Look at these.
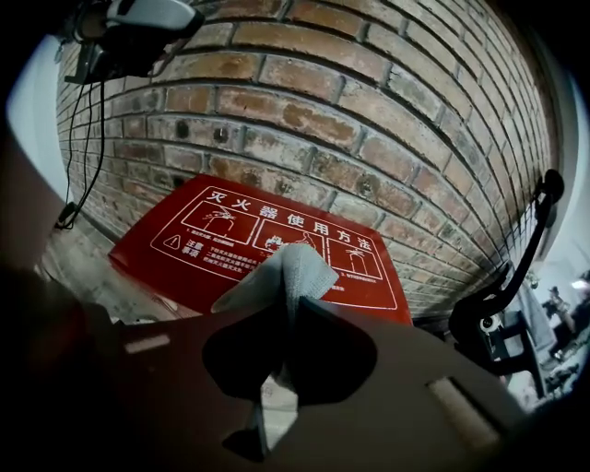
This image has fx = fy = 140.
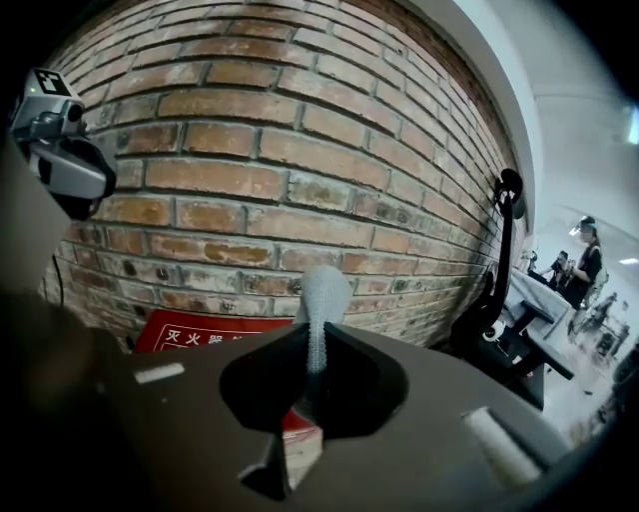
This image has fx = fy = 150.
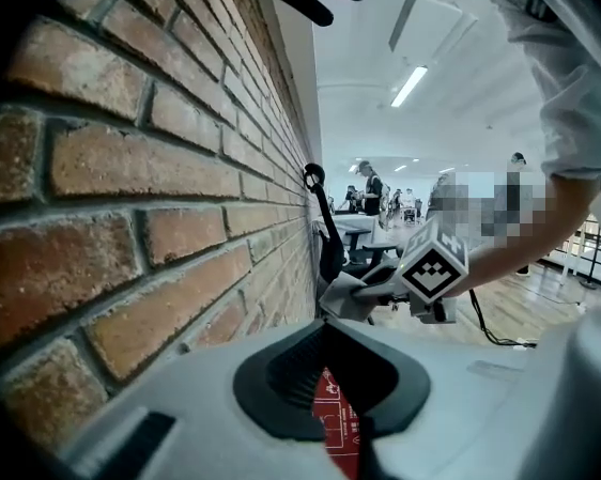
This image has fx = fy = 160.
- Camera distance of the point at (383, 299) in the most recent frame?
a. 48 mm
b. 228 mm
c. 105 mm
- b
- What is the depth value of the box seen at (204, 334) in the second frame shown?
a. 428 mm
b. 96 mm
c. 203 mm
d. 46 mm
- c
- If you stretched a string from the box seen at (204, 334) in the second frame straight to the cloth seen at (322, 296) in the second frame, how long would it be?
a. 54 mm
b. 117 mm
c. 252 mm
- c
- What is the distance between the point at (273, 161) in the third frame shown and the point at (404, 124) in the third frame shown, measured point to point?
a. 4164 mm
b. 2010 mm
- a
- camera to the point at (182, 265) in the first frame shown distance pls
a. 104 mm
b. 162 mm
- a
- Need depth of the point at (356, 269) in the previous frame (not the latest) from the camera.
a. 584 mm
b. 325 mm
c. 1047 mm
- b
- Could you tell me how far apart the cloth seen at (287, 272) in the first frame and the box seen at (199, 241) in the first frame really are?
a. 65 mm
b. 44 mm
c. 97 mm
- c
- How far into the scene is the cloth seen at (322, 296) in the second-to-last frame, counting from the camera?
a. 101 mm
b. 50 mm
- a
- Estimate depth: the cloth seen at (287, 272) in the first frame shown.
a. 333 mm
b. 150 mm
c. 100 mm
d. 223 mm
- c
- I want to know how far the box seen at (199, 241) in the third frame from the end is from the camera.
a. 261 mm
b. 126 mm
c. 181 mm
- b
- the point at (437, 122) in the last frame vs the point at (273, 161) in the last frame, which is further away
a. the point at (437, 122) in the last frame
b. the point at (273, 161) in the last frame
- a
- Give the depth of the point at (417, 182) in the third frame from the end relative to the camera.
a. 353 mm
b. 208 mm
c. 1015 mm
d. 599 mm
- b
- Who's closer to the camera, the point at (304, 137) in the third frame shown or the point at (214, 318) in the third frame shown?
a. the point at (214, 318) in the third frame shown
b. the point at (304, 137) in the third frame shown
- a
